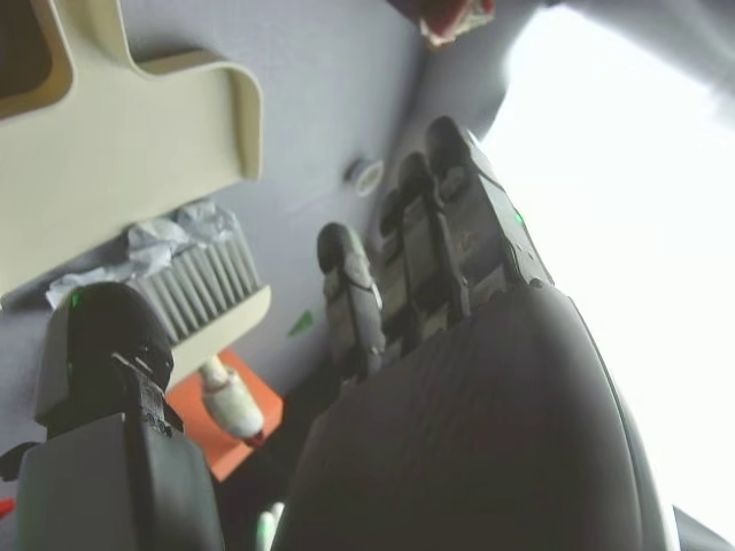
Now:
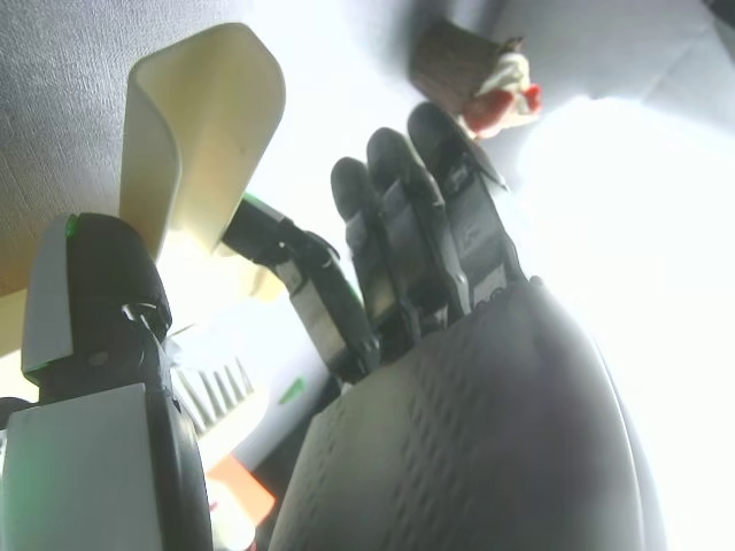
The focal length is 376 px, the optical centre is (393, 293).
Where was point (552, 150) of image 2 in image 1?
[523, 64]
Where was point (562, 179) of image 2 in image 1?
[534, 92]
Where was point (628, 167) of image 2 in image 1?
[590, 71]
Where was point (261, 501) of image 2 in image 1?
[270, 401]
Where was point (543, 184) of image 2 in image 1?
[518, 99]
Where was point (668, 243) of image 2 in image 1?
[632, 147]
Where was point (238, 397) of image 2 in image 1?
[242, 290]
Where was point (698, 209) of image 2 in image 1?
[655, 107]
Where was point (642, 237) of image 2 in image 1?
[609, 143]
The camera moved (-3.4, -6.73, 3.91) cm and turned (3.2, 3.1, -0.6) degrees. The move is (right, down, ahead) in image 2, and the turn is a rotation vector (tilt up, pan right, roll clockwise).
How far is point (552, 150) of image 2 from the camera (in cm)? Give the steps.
In image 1: (523, 64)
Lens distortion: small
Without the rotation = (523, 64) rotated by (-3.2, -3.1, 0.6) degrees = (499, 97)
Parallax in x = 499 - 552 = -53 px
Pixels from centre = 499 - 393 = 106 px
Depth = (focal length * move right - pixels from centre * move ahead) / parallax = (376 * (-3.4) - 106 * 3.91) / (-53) = (-1278.4 - 414.46) / (-53) = -1692.86 / (-53) = 31.9 cm
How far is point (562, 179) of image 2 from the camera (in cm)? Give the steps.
In image 1: (534, 92)
Lens distortion: small
Without the rotation = (534, 92) rotated by (-3.2, -3.1, 0.6) degrees = (510, 123)
Parallax in y = 123 - 179 = -56 px
Pixels from centre = 123 - 293 = -170 px
Depth = (focal length * move down - pixels from centre * move ahead) / parallax = (376 * (-6.73) - (-170) * 3.91) / (-56) = (-2530.48 - (-664.7)) / (-56) = -1865.78 / (-56) = 33.3 cm
